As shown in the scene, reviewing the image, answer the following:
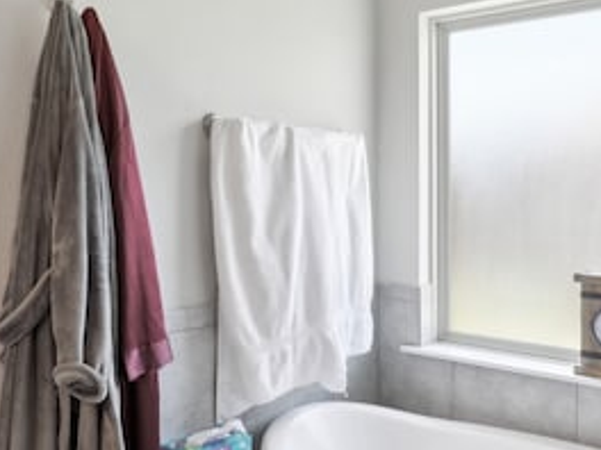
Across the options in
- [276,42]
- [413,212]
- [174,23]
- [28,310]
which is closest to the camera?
[28,310]

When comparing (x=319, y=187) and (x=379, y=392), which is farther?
(x=379, y=392)

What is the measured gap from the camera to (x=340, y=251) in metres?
2.22

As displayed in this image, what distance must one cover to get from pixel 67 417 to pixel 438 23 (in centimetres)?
189

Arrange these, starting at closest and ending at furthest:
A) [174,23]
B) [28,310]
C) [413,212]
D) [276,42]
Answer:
[28,310] < [174,23] < [276,42] < [413,212]

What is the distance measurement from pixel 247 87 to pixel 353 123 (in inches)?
22.4

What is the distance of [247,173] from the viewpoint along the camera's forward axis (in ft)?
6.12

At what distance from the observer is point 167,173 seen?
176cm

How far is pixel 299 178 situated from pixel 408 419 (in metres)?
0.84

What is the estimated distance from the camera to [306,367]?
6.88 ft

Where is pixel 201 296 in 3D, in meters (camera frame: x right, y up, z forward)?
(-0.27, -0.19, 1.87)

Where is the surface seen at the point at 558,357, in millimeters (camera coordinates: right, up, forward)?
(839, -428, 2336)

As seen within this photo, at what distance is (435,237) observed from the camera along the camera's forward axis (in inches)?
101

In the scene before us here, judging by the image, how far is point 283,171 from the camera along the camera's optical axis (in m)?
2.00

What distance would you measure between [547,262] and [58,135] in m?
1.68

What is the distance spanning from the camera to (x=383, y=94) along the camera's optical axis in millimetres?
2521

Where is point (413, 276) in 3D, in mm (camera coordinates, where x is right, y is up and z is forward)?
(395, -176, 2491)

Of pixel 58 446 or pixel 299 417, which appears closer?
pixel 58 446

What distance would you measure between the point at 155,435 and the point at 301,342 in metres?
0.65

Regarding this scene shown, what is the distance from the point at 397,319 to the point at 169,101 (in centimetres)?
123

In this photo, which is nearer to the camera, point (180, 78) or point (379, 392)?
point (180, 78)

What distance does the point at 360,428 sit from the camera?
220cm

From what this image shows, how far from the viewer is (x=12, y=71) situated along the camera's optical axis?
4.69ft
